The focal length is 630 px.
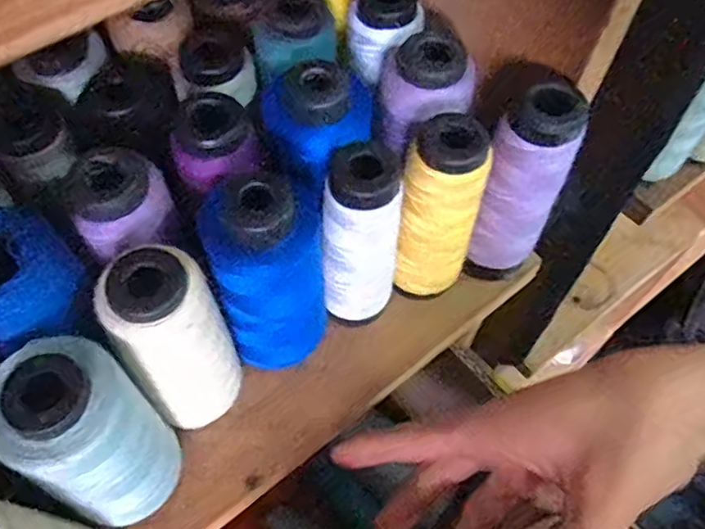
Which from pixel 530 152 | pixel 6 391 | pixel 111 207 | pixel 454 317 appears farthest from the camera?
pixel 454 317

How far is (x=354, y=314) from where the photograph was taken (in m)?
0.331

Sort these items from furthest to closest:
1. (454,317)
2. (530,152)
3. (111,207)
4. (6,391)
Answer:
(454,317) → (530,152) → (111,207) → (6,391)

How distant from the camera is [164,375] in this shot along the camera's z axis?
9.78 inches

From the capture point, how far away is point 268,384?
1.064 feet

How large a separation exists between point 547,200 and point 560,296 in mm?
224

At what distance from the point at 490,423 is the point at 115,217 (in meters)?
0.177

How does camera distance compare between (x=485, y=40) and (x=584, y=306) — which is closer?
(x=485, y=40)

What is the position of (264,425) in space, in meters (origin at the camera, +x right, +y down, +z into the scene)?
(-0.045, 0.083, 0.319)

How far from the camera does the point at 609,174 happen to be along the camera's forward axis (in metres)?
0.441

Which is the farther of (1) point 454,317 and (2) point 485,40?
(1) point 454,317

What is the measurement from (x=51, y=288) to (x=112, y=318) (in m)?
0.046

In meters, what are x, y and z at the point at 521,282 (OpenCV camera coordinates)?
(0.098, 0.011, 0.373)

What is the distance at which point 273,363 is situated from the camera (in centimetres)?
31.9

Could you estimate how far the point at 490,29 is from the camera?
30.6 cm

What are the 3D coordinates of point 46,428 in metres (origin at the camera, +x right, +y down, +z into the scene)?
(-0.100, 0.054, 0.199)

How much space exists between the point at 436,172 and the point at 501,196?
0.052 meters

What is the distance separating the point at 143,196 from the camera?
10.05 inches

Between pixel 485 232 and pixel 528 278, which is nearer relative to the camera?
pixel 485 232

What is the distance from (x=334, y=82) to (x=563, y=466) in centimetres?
18.6

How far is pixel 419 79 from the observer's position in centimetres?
29.2

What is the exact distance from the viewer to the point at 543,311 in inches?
20.65

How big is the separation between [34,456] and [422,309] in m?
0.220
